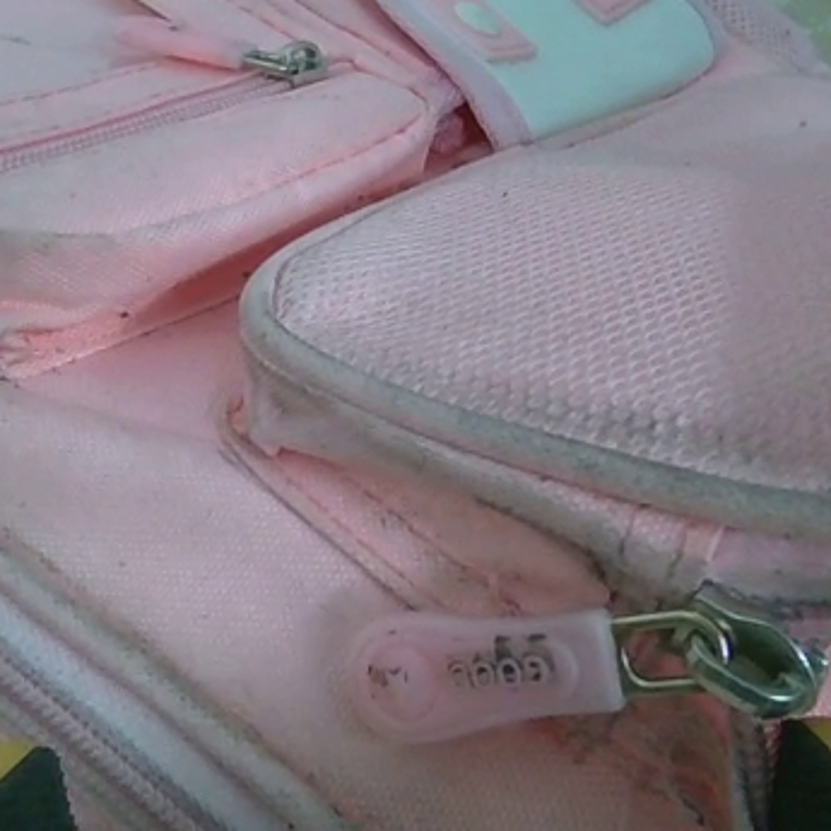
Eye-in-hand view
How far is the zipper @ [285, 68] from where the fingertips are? Something like 14.0 cm.
